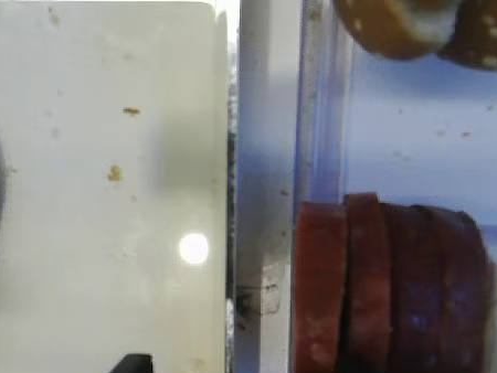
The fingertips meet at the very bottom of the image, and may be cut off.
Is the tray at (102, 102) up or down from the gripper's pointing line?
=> Up.
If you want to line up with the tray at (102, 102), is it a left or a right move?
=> Left.
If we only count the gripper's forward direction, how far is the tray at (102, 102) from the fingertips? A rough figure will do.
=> 8 centimeters.
